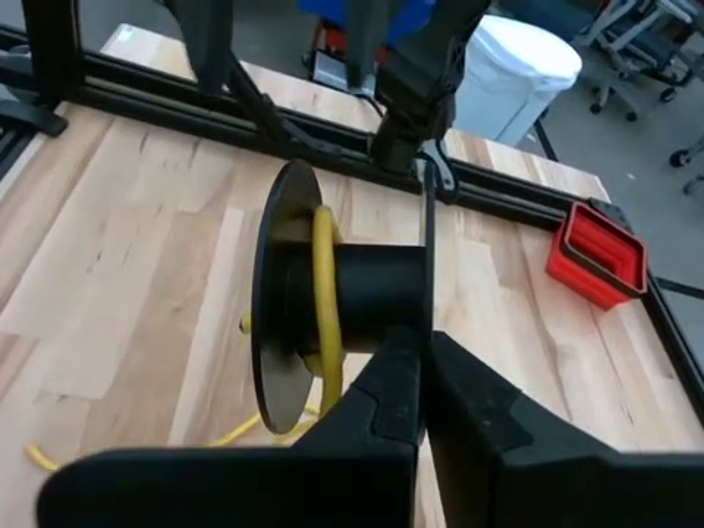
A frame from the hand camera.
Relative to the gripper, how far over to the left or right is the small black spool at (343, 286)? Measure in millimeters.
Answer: About 18 mm left, I think.
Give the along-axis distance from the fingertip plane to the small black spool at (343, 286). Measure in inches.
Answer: 0.4 in forward.
